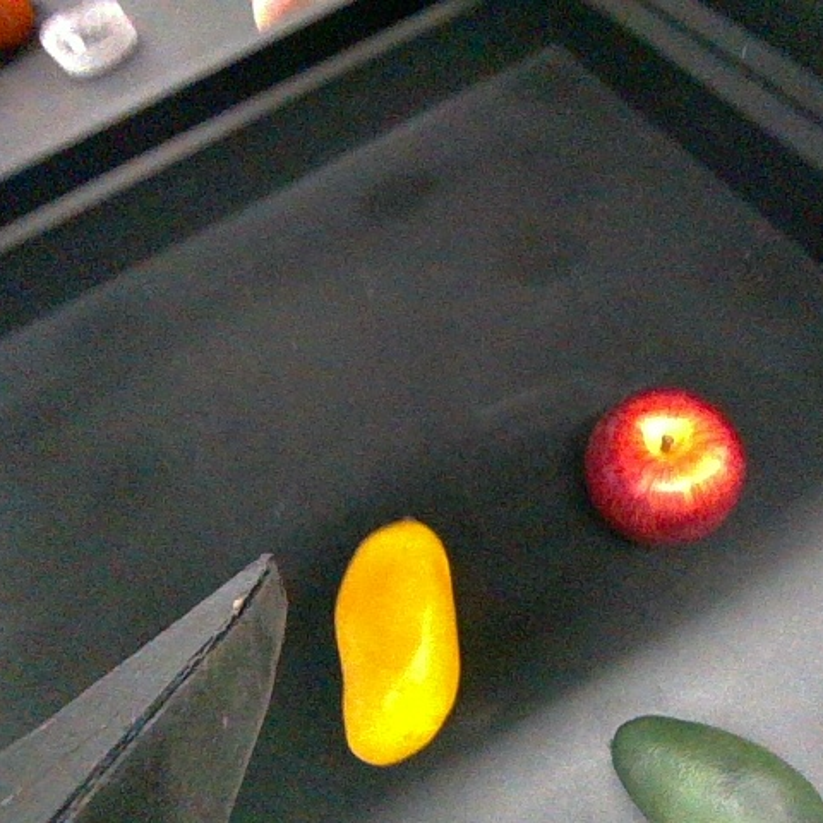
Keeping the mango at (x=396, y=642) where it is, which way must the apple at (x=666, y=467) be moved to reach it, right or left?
Left

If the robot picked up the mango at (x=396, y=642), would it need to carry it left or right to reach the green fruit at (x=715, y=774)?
Right

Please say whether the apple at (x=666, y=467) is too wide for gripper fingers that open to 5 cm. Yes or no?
Yes

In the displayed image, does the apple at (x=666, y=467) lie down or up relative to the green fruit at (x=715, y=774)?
Up

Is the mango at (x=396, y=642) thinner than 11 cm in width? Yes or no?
Yes

